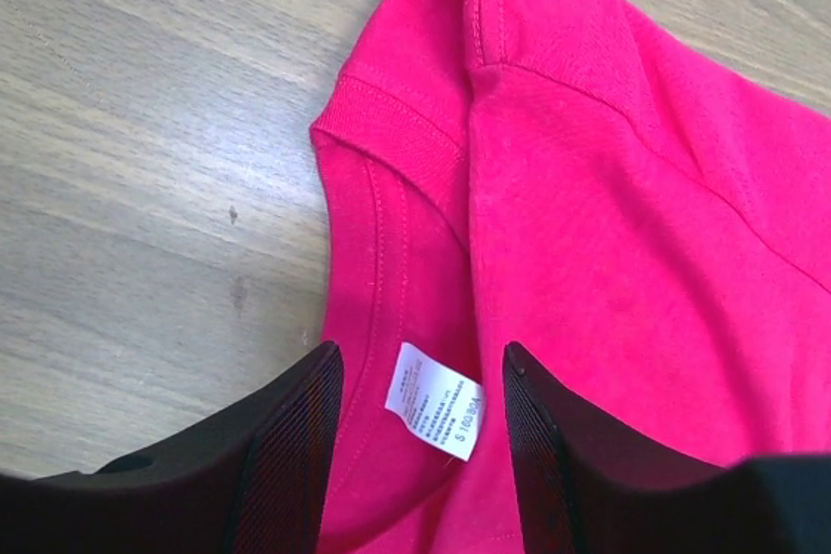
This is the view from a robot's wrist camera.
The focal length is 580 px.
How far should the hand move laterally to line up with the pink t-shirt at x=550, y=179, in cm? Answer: Right 4.3 cm
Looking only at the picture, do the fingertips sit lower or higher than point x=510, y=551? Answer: Higher
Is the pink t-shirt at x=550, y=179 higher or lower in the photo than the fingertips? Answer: Higher
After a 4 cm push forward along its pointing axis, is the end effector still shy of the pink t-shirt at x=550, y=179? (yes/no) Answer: Yes
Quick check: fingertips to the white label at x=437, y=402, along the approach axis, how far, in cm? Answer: 0.8 cm
